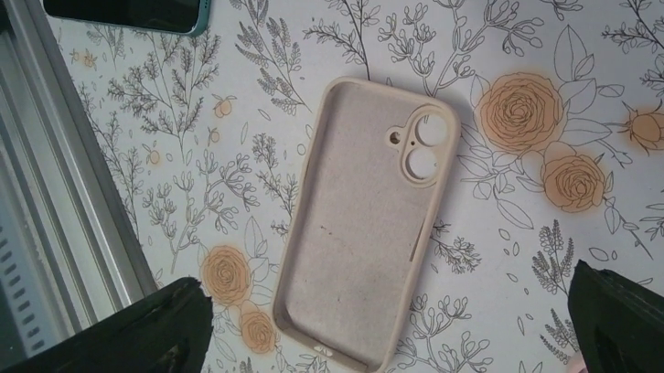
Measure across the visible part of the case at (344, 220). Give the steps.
Actual span ≈ 7.8 cm
Endpoints: (296, 207), (427, 244)
Span in the image = sqrt((427 - 296)^2 + (244 - 207)^2) = 136 px
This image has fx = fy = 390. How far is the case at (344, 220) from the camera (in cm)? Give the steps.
Distance = focal length * actual span / span in the image = 390 * 7.8 / 136 = 22.4 cm
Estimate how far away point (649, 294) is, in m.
0.08
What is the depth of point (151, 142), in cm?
27.0
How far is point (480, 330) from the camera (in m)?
0.20
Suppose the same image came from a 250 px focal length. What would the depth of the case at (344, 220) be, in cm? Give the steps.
Distance = focal length * actual span / span in the image = 250 * 7.8 / 136 = 14.3 cm
